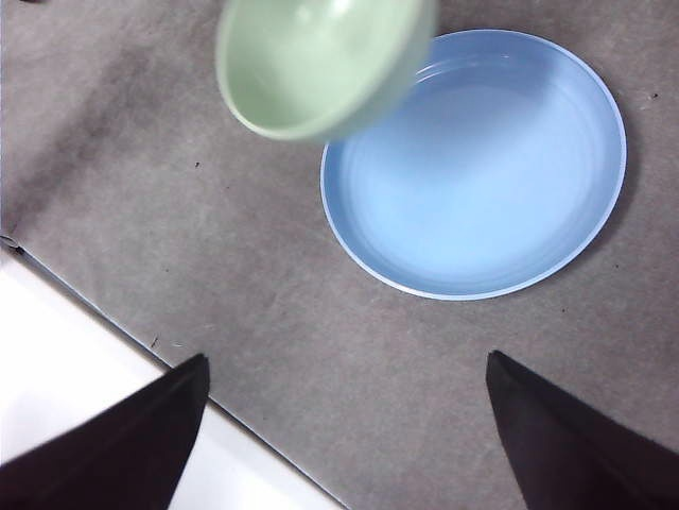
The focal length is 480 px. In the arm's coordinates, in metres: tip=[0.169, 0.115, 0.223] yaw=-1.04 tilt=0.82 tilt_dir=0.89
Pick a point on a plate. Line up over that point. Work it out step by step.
Plate: pixel (488, 171)
Going straight down, the gripper lands at: (461, 415)
Error right in the picture ≈ 0.034 m
Error up in the picture ≈ 0.160 m
Picture right, in the arm's axes = (cos(yaw), sin(yaw)) = (cos(-1.04), sin(-1.04)) = (0.506, -0.862)
Picture up, in the arm's axes = (-sin(yaw), cos(yaw)) = (0.862, 0.506)
Move = error right × picture right + error up × picture up = 0.034 × (0.506, -0.862) + 0.160 × (0.862, 0.506) = (0.155, 0.052) m
New position = tip + move = (0.169, 0.115) + (0.155, 0.052) = (0.324, 0.167) m
Distance to move = √(0.155² + 0.052²) = 0.163 m
Already lined up (within 0.02 m)? 0.163 ≥ 0.02, so no
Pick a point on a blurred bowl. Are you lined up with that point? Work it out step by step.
Blurred bowl: pixel (313, 64)
Going straight down, the gripper lands at: (461, 415)
Error right in the picture ≈ -0.076 m
Error up in the picture ≈ 0.236 m
Picture right, in the arm's axes = (cos(yaw), sin(yaw)) = (cos(-1.04), sin(-1.04)) = (0.506, -0.862)
Picture up, in the arm's axes = (-sin(yaw), cos(yaw)) = (0.862, 0.506)
Move = error right × picture right + error up × picture up = -0.076 × (0.506, -0.862) + 0.236 × (0.862, 0.506) = (0.165, 0.185) m
New position = tip + move = (0.169, 0.115) + (0.165, 0.185) = (0.334, 0.300) m
Distance to move = √(0.165² + 0.185²) = 0.248 m
Lined up (within 0.02 m)? 0.248 ≥ 0.02, so no
